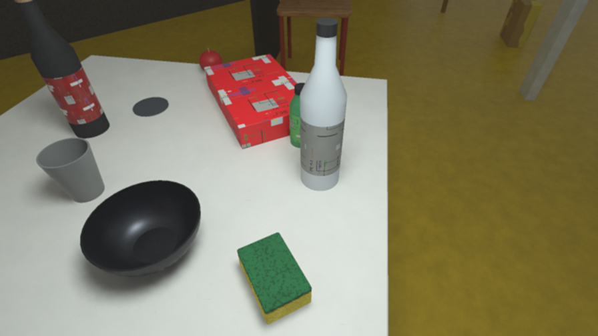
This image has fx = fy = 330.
**Question:** What's the 3D distance the sponge located at (274, 277) to the box located at (253, 98) (m)? Just the number.
**Answer:** 0.451

**Question:** Assess if the coaster located at (150, 107) is at a larger distance from the camera than the sponge located at (274, 277).
**Answer:** Yes

**Question:** Report the depth value at the box located at (253, 98). In m, please. Just the number.
**Answer:** 0.776

**Question:** Quick one: depth of the bottle located at (322, 113) (m)? Just the number.
**Answer:** 0.518

**Question:** Along the viewing direction, how far away is the spot at pixel (33, 89) (m)? Just the number.
**Answer:** 2.209

**Question:** By what amount is the spot at pixel (514, 73) deeper than the spot at pixel (493, 303) (m)? Just the number.
**Answer:** 1.202

